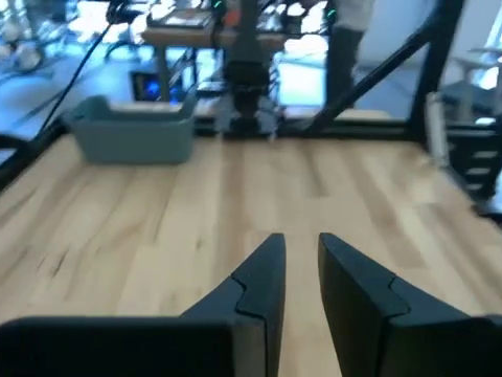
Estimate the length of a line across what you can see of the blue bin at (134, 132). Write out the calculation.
Actual span ≈ 19.8 cm
Opposite edges: (73, 134), (194, 125)
Span in the image = sqrt((194 - 73)^2 + (134 - 125)^2) = 121 px
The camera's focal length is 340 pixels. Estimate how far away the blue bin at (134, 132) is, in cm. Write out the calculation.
Depth = focal length * actual span / span in the image = 340 * 19.8 / 121 = 55.6 cm
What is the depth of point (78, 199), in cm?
50.1
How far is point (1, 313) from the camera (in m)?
0.333
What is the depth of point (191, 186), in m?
0.549
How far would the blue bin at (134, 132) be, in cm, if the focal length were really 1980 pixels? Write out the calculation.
Depth = focal length * actual span / span in the image = 1980 * 19.8 / 121 = 324.0 cm
